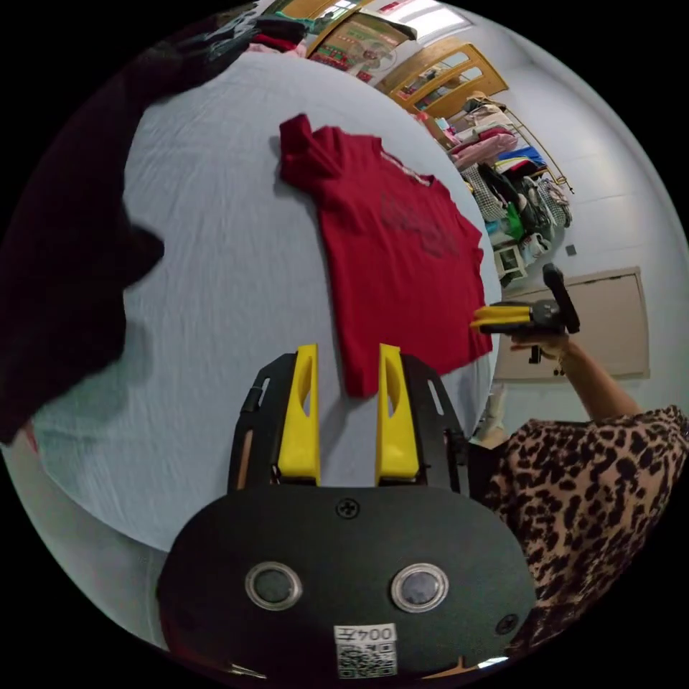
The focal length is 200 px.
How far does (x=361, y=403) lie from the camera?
0.668 ft

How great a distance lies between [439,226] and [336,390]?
0.365 metres

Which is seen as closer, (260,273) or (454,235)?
(260,273)

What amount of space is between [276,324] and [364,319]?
0.092m

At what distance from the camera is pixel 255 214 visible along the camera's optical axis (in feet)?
0.498

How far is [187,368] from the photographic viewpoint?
120 millimetres

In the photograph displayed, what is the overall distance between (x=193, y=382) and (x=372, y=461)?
0.630 ft

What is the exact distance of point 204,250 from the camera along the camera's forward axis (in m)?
0.129

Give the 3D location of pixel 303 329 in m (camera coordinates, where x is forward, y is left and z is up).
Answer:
(0.174, 0.038, 0.020)

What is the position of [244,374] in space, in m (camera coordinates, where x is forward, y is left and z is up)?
(0.144, 0.079, -0.017)

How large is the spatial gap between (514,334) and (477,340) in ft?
0.288

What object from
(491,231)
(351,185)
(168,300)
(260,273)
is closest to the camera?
(168,300)

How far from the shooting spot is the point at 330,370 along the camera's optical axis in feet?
0.611

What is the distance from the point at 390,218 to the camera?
24.9cm

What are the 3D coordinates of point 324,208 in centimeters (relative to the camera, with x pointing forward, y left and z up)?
(18.6, 2.5, 15.4)

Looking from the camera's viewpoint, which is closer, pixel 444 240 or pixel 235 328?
pixel 235 328

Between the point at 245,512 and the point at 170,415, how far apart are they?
0.119 m

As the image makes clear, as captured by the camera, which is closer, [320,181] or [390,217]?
[320,181]

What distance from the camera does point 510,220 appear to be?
1.089 m

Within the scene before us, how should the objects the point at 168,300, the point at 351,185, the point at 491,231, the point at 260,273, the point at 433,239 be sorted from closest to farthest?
the point at 168,300, the point at 260,273, the point at 351,185, the point at 433,239, the point at 491,231

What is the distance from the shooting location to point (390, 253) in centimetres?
24.1

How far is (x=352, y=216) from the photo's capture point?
204 mm

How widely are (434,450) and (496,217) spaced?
185.2cm
